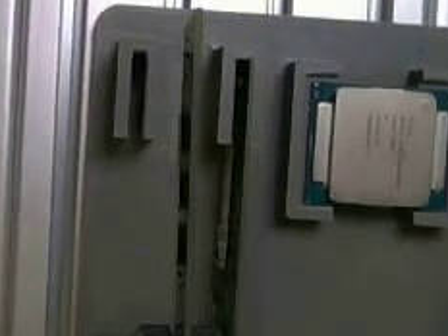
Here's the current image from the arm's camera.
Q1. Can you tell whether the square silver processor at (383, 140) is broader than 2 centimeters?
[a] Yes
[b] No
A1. a

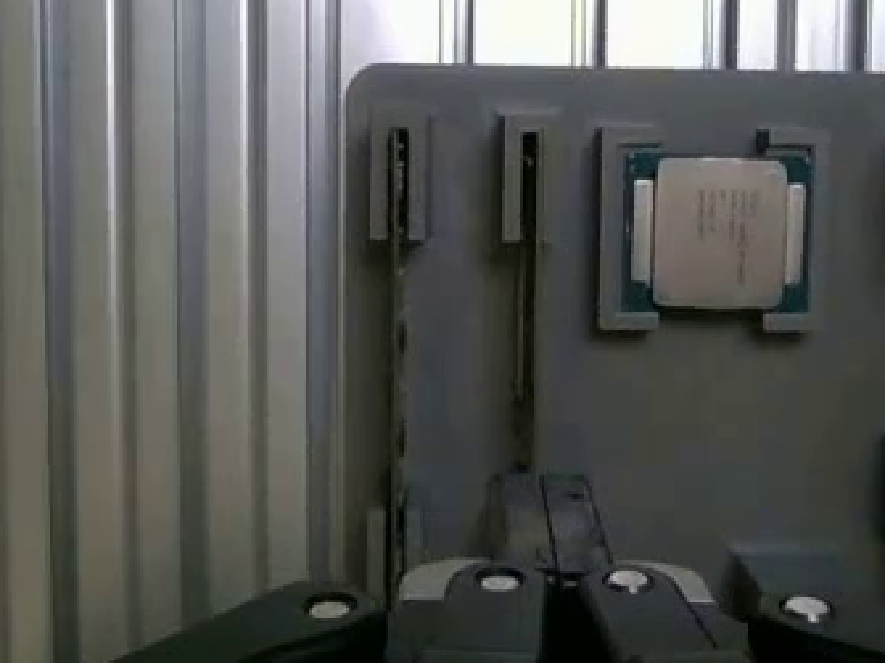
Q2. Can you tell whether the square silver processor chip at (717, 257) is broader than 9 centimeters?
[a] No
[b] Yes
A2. a

